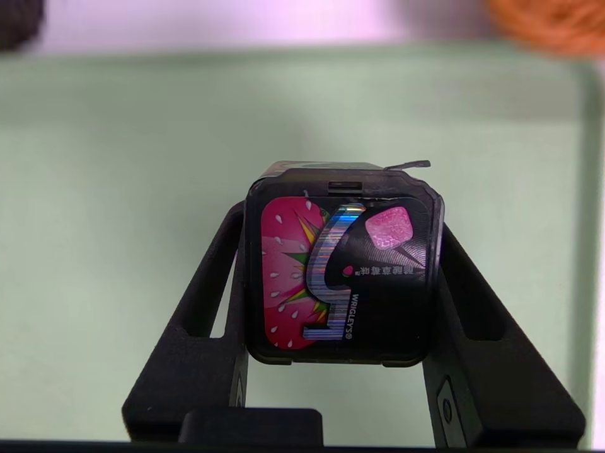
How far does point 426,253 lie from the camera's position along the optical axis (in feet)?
0.321

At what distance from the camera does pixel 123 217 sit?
25.7 cm

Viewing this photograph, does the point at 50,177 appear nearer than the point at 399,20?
No

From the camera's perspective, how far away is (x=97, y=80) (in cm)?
25.6

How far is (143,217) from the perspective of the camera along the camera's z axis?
256 millimetres

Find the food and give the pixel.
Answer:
(341, 264)

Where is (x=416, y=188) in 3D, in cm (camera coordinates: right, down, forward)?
(2.6, -0.9, 9.6)

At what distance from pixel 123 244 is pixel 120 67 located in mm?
112

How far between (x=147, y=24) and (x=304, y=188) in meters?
0.222

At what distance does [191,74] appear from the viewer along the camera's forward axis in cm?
25.0

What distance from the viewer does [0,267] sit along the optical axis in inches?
10.54

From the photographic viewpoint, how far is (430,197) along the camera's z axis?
0.096m

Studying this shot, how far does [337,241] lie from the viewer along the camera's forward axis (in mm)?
97

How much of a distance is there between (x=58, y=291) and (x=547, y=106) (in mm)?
318

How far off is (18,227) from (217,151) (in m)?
0.146

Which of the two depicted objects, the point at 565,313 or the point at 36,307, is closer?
the point at 565,313

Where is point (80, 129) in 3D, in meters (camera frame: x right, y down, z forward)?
(-0.143, -0.063, 0.259)
